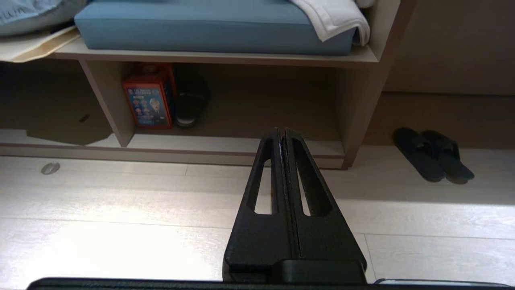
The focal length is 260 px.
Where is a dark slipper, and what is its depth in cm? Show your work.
Position in the image: (413, 145)
Edges: (399, 128), (442, 178)
Apparent size = sqrt((442 - 399)^2 + (178 - 128)^2) = 66 px
True size ≈ 25.5 cm
Distance from the camera = focal length * true size / apparent size = 260 * 25.5 / 66 = 100.5 cm
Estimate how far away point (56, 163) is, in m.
0.961
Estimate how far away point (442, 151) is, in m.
0.981
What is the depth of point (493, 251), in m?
0.751
